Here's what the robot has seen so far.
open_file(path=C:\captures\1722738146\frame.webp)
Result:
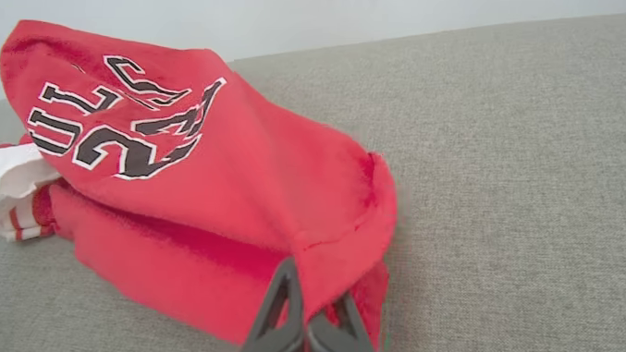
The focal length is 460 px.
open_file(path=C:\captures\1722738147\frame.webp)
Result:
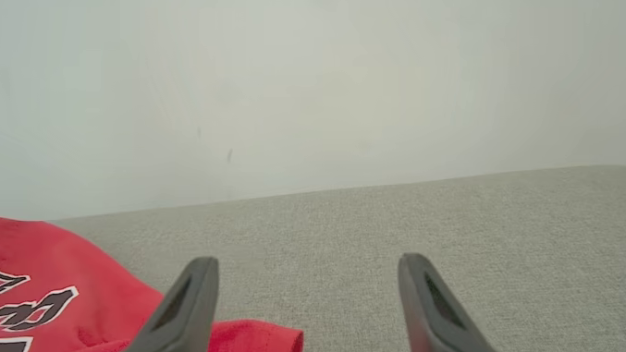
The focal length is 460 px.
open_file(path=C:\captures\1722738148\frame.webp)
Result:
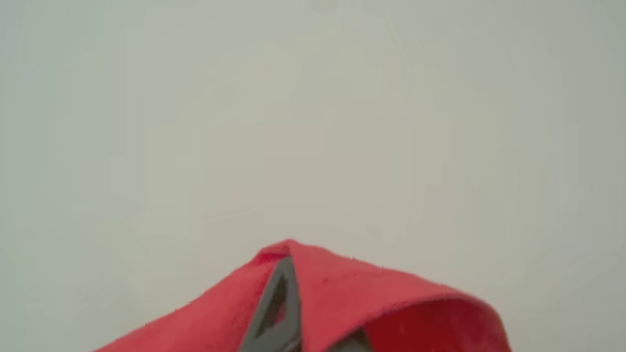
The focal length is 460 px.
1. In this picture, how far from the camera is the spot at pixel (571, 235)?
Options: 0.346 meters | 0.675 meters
0.346 meters
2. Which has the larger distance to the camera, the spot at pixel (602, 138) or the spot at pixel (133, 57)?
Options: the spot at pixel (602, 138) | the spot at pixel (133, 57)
the spot at pixel (133, 57)
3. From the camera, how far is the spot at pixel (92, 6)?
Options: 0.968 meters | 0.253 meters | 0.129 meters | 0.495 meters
0.495 meters
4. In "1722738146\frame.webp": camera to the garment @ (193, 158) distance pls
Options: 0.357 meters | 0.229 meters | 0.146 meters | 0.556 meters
0.229 meters
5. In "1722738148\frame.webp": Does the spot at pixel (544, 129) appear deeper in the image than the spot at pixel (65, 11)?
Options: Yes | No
No
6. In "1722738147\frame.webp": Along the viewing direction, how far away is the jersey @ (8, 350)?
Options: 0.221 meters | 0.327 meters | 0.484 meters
0.221 meters
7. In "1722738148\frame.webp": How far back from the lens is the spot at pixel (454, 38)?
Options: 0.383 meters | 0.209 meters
0.383 meters
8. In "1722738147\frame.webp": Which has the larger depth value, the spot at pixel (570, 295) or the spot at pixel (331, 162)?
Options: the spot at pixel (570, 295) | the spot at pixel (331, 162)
the spot at pixel (331, 162)
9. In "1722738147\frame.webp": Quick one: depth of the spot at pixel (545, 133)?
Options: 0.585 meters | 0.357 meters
0.585 meters
